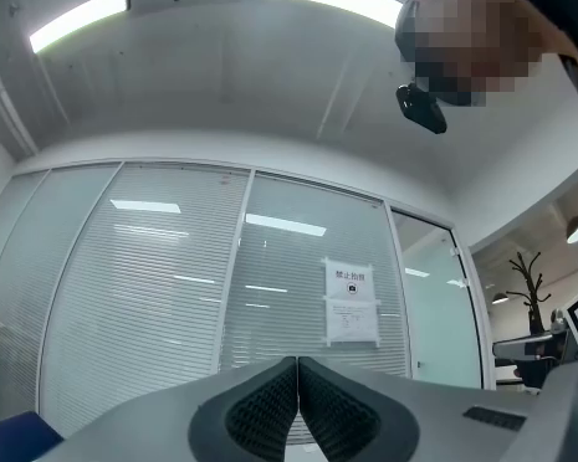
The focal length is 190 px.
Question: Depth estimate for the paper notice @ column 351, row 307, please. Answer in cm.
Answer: It's about 93 centimeters away.

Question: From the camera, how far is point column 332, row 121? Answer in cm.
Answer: 202 centimeters from the camera.

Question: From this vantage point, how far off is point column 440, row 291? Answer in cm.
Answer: Looks like 122 centimeters.

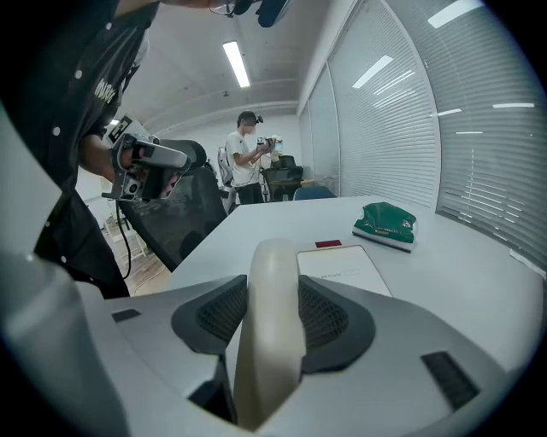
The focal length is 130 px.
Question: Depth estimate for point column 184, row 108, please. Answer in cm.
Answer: It's about 264 centimeters away.

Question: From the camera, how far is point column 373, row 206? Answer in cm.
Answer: 31 centimeters from the camera.

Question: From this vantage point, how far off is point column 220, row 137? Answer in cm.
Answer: Looks like 323 centimeters.

